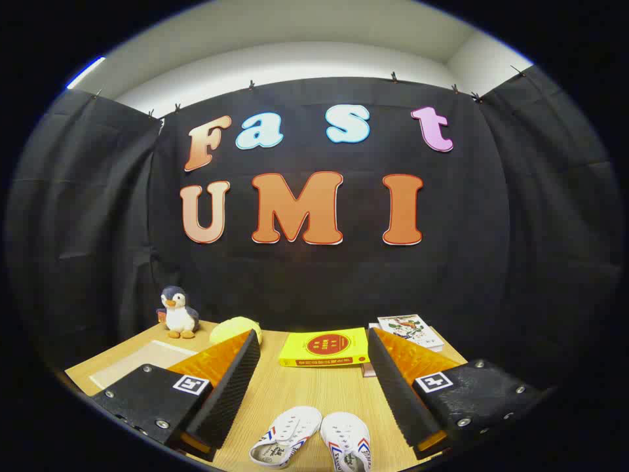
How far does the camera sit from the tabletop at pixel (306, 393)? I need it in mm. approximately 369 mm
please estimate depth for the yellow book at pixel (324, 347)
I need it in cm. approximately 51.6 cm
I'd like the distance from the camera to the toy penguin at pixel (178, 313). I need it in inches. approximately 24.2 in
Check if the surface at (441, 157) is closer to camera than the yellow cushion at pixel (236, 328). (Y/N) N
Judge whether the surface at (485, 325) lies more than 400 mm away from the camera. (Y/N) Y
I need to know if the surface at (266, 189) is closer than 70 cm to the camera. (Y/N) N
